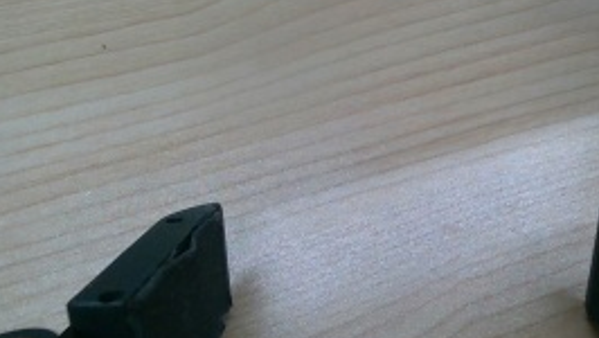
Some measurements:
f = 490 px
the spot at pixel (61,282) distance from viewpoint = 11 cm
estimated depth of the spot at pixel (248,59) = 14 cm
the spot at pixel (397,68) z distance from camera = 14 cm
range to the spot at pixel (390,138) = 12 cm
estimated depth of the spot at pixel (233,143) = 13 cm
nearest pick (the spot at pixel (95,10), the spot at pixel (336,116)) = the spot at pixel (336,116)
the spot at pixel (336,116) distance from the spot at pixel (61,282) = 7 cm
